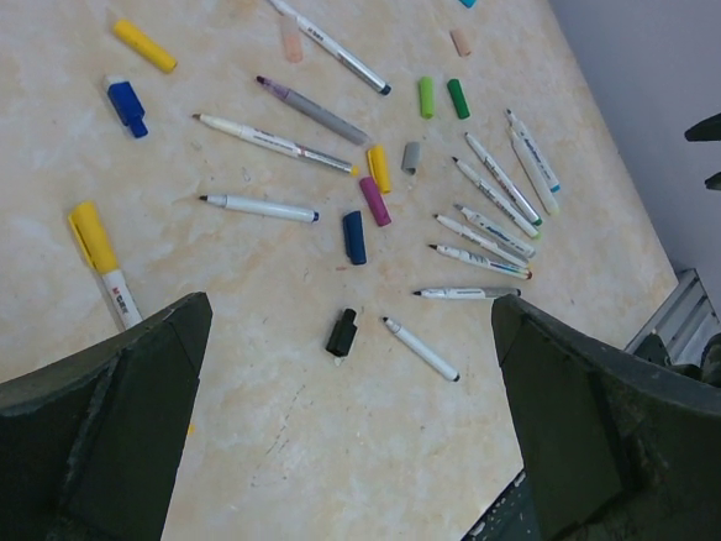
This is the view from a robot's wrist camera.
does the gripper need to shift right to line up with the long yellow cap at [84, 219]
No
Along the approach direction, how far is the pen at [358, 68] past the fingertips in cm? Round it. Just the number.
31
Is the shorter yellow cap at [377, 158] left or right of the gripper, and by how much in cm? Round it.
2 right
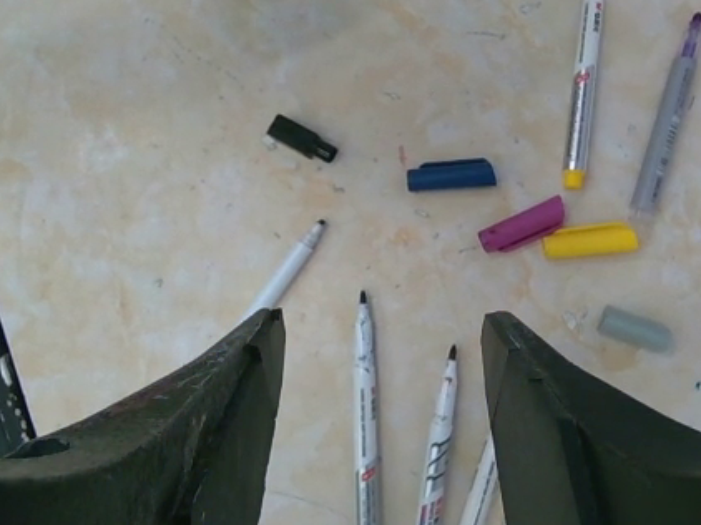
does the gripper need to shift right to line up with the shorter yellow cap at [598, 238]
Yes
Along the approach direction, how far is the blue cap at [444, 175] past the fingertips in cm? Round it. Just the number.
14
